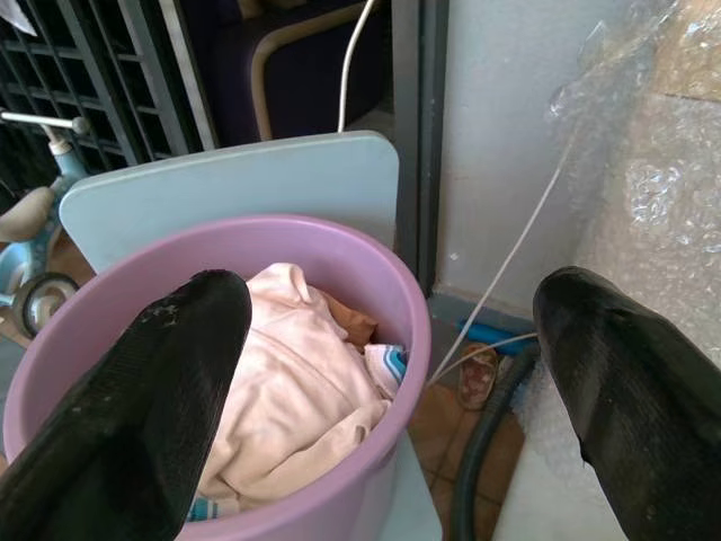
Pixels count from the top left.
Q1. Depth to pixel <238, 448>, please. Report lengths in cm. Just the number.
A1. 31.7

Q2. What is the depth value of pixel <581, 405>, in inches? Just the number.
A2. 3.3

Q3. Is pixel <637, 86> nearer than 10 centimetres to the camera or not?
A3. Nope.

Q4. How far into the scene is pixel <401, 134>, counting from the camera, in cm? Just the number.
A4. 88.8

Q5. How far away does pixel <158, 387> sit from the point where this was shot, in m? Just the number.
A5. 0.063

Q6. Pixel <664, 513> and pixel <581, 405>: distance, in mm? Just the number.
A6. 22

